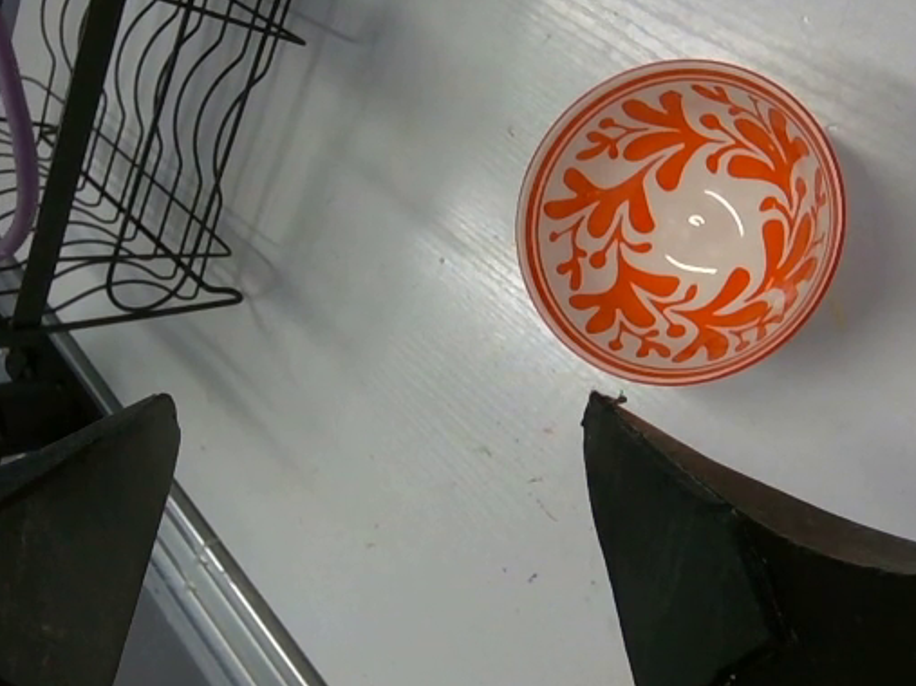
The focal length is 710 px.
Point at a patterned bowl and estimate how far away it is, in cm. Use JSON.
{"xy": [683, 212], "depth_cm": 29.0}
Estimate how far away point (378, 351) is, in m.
0.412
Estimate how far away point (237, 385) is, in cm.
49.2
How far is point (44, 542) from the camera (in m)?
0.095
